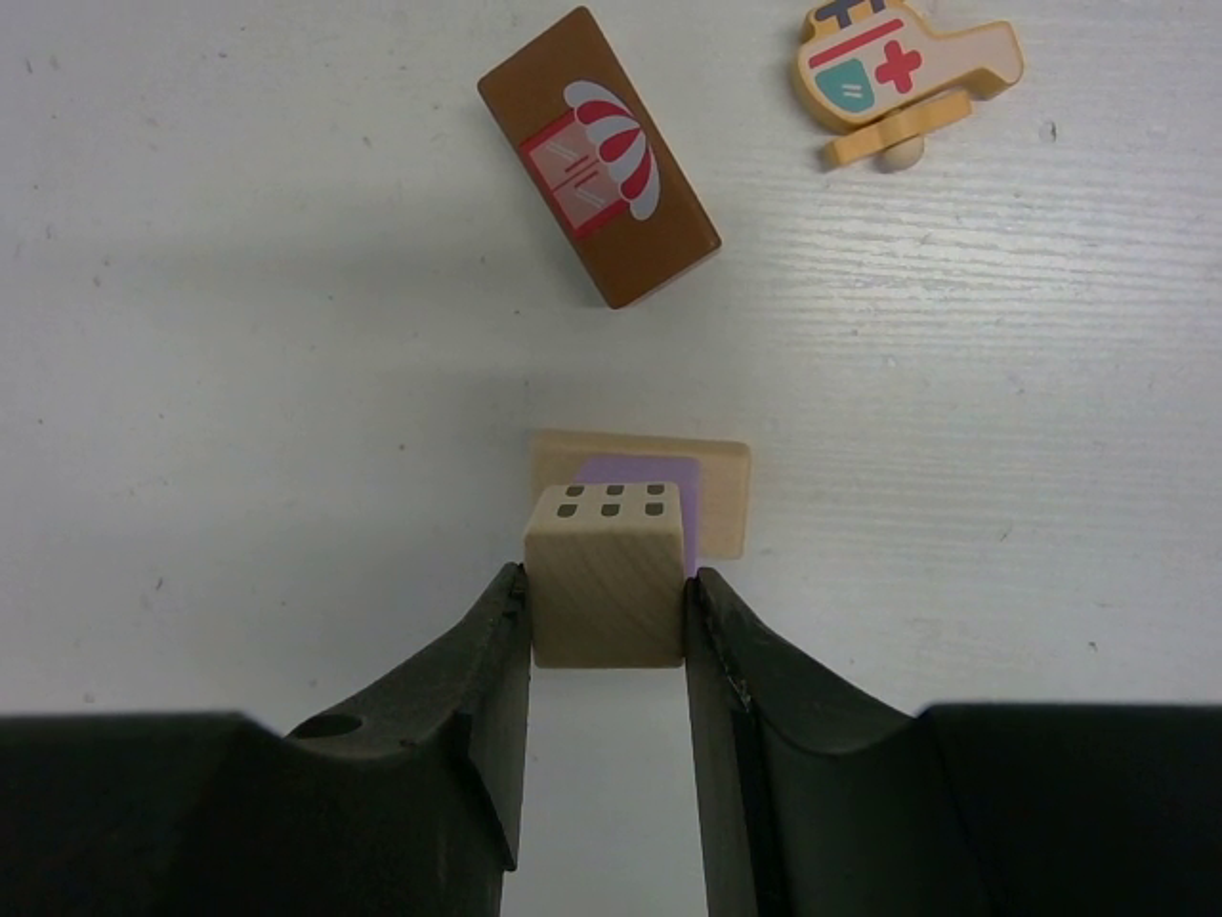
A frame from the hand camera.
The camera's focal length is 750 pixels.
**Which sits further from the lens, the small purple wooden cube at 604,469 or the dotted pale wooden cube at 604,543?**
the small purple wooden cube

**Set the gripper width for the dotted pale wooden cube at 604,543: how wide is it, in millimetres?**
29 mm

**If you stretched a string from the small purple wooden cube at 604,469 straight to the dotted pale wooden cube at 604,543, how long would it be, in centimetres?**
5.2 cm

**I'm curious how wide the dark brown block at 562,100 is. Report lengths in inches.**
1.1 in

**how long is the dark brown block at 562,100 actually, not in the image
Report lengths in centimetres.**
5.9 cm

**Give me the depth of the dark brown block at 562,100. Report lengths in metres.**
0.163 m

